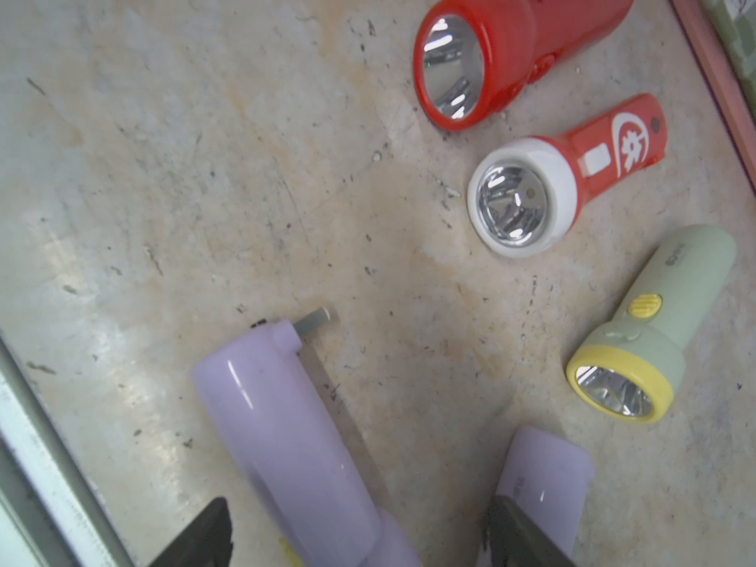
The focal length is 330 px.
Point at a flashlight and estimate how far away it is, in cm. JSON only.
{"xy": [627, 364], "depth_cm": 16.1}
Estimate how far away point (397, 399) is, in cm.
16.0
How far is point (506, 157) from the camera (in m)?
0.141
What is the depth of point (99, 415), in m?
0.123
